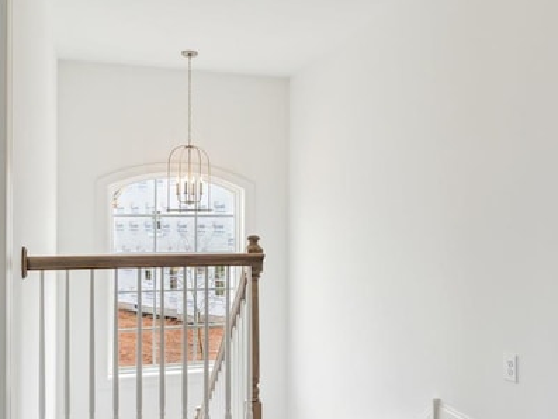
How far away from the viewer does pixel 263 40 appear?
4365 millimetres

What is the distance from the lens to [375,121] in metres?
3.88

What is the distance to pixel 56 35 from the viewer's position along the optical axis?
4.29 m

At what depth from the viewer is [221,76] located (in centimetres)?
541

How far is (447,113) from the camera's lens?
3059 mm

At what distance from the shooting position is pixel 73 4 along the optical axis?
3671 mm

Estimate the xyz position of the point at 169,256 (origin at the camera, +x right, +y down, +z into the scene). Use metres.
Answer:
(-0.48, 0.21, 2.48)

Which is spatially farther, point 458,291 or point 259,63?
point 259,63

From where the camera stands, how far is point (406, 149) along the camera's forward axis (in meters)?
3.47

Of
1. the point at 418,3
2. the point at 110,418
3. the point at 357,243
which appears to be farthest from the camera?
the point at 110,418

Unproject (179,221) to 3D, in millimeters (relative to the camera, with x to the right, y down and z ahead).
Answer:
(-946, 115, 5412)

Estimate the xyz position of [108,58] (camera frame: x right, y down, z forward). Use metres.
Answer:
(-1.45, -1.28, 4.89)

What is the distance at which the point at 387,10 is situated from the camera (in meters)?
3.70

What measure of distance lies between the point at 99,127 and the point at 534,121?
376 centimetres

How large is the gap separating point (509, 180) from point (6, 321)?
2.14m

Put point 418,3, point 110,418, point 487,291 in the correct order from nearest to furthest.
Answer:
point 487,291 < point 418,3 < point 110,418

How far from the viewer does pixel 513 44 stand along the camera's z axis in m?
2.56

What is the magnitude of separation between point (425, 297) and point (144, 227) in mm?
2968

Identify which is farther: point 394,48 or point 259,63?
point 259,63

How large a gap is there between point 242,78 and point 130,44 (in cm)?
128

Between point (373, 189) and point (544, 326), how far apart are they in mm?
1728

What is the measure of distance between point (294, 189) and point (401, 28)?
86.1 inches
